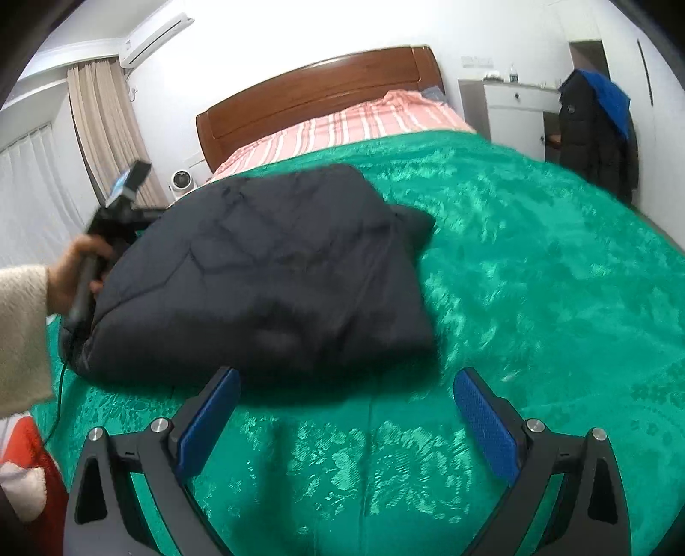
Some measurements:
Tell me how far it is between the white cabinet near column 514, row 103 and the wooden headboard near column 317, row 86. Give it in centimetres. 126 cm.
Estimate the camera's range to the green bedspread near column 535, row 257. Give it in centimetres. 16 cm.
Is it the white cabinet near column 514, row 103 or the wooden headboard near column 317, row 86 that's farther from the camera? The wooden headboard.
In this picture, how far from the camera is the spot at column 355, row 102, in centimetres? 142 cm.
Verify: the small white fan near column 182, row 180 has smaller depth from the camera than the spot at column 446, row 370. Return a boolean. False
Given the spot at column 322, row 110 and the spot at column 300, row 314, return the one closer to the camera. The spot at column 300, row 314.
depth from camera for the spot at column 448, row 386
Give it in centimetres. 12 cm.
